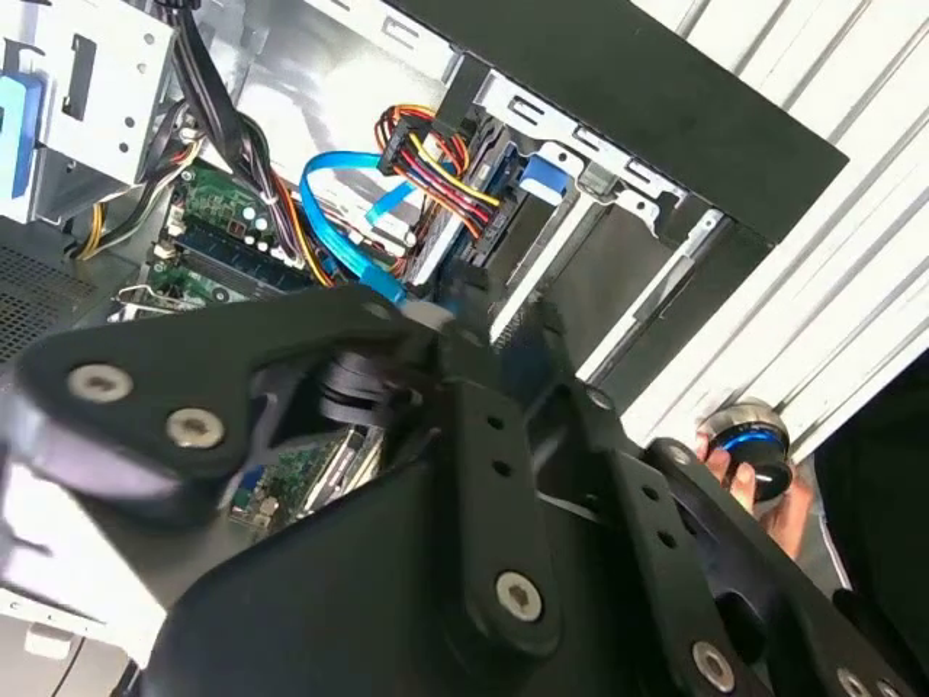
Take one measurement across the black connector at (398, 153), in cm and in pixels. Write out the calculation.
Real size ~ 2.5 cm
Edges: (388, 174), (418, 117)
Apparent size = sqrt((418 - 388)**2 + (174 - 117)**2) = 64 px
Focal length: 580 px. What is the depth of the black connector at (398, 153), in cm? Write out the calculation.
Depth = focal length * real size / apparent size = 580 * 2.5 / 64 = 22.7 cm
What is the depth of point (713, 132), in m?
0.189
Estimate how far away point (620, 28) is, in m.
0.175
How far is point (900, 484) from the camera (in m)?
0.618
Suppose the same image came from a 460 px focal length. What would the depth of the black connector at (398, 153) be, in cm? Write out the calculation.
Depth = focal length * real size / apparent size = 460 * 2.5 / 64 = 18.0 cm
